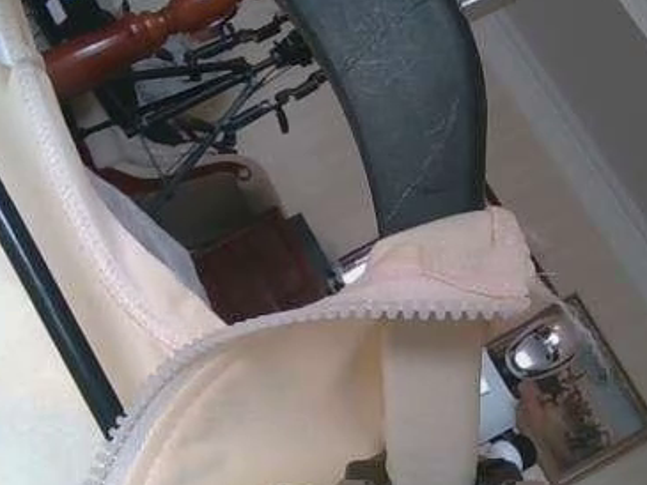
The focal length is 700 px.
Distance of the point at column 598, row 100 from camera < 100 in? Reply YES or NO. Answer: NO.
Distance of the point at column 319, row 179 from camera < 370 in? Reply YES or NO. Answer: YES.
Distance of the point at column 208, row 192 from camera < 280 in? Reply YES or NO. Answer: YES.
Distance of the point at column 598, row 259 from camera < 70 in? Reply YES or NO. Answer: NO.
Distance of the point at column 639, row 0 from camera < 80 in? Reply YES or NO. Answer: NO.
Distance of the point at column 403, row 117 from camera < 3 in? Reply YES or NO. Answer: NO.
